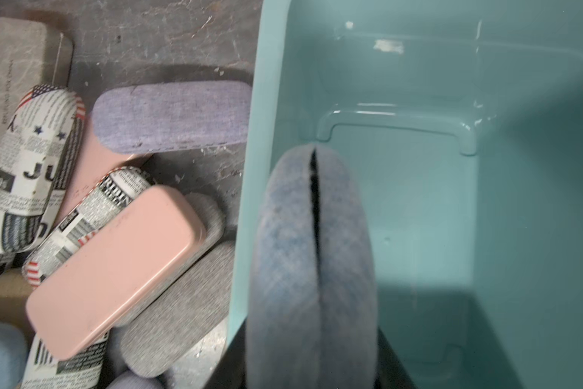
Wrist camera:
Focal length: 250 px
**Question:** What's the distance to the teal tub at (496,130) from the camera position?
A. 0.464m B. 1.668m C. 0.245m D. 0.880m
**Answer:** C

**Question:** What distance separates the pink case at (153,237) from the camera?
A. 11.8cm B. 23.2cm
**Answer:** B

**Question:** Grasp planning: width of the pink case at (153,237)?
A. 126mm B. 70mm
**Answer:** B

